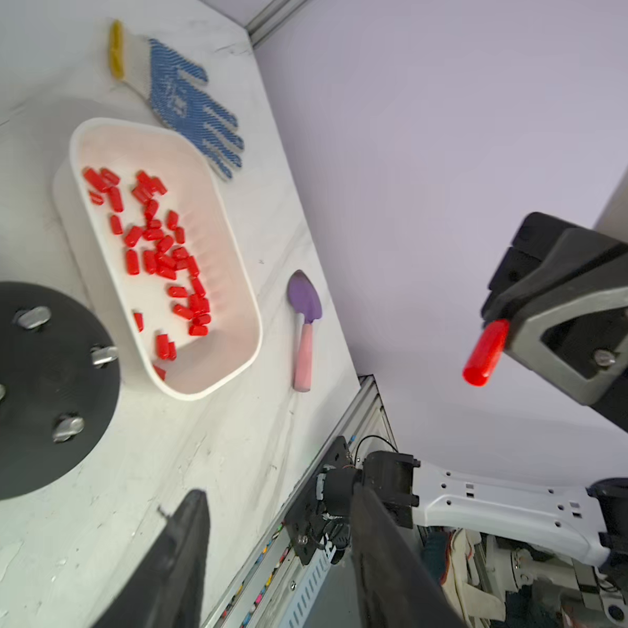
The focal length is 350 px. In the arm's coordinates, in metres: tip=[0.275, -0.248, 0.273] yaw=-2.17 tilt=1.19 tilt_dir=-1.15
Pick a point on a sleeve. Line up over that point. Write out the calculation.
Sleeve: pixel (485, 354)
Where the gripper would land: (27, 499)
Error right in the picture ≈ 0.058 m
Error up in the picture ≈ 0.047 m
Picture right, in the arm's axes = (cos(yaw), sin(yaw)) = (cos(-2.17), sin(-2.17)) = (-0.564, -0.826)
Picture up, in the arm's axes = (-sin(yaw), cos(yaw)) = (0.826, -0.564)
Move = error right × picture right + error up × picture up = 0.058 × (-0.564, -0.826) + 0.047 × (0.826, -0.564) = (0.006, -0.074) m
Goal = tip + move = (0.275, -0.248) + (0.006, -0.074) = (0.281, -0.322) m
Distance to move = √(0.006² + (-0.074)²) = 0.074 m
Lined up to begin with (within 0.02 m)? 0.074 ≥ 0.02, so no
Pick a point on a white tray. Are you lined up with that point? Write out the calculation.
White tray: pixel (238, 326)
Where the gripper would land: (27, 499)
Error right in the picture ≈ 0.191 m
Error up in the picture ≈ 0.171 m
Picture right, in the arm's axes = (cos(yaw), sin(yaw)) = (cos(-2.17), sin(-2.17)) = (-0.564, -0.826)
Picture up, in the arm's axes = (-sin(yaw), cos(yaw)) = (0.826, -0.564)
Move = error right × picture right + error up × picture up = 0.191 × (-0.564, -0.826) + 0.171 × (0.826, -0.564) = (0.034, -0.254) m
Goal = tip + move = (0.275, -0.248) + (0.034, -0.254) = (0.309, -0.502) m
Distance to move = √(0.034² + (-0.254)²) = 0.256 m
Lined up (within 0.02 m)? 0.256 ≥ 0.02, so no
